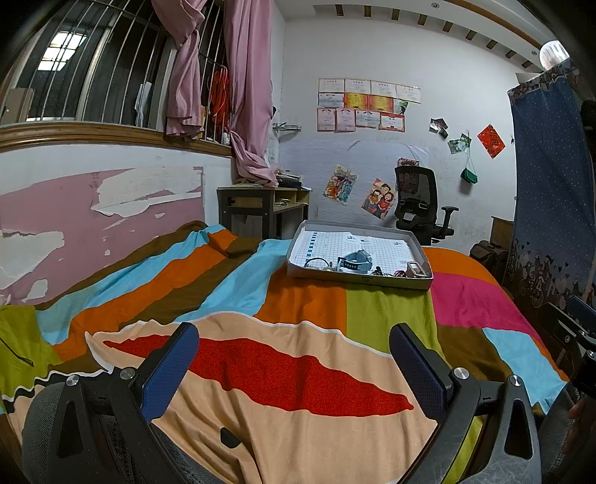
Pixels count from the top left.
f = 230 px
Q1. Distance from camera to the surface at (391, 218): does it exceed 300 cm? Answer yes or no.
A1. no

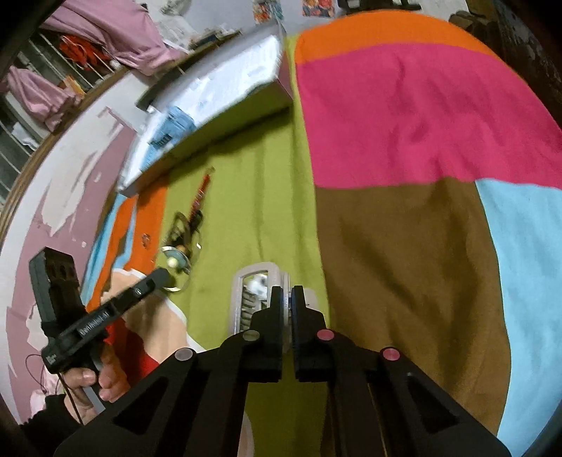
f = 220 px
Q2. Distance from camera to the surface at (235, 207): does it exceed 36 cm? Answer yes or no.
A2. no

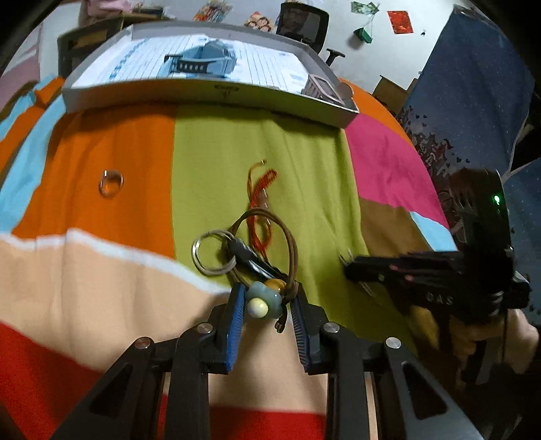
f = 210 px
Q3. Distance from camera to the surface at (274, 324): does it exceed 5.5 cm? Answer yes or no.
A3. yes

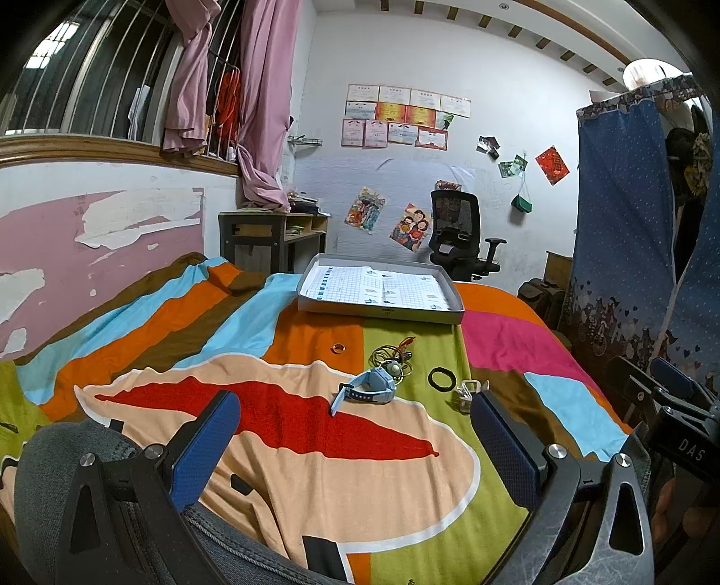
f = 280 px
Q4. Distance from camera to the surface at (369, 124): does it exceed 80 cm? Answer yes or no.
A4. yes

